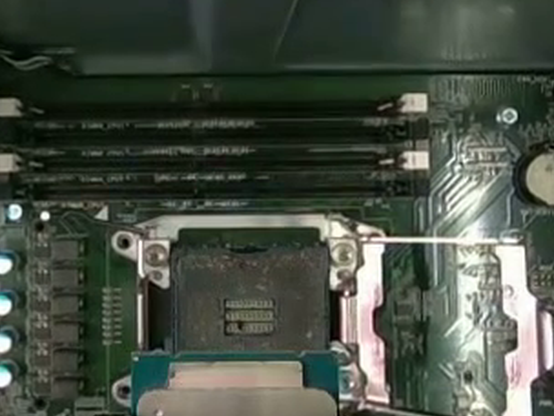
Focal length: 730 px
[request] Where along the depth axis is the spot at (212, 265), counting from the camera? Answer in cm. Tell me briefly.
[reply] 27.1cm.
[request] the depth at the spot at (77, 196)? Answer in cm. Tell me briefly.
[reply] Somewhere near 26.9cm.
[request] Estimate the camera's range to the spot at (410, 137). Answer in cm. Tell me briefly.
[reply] Close to 26.7cm.
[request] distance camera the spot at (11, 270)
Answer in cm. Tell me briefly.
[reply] Maybe 26.5cm.
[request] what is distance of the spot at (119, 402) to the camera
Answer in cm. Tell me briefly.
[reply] Depth: 26.9cm.
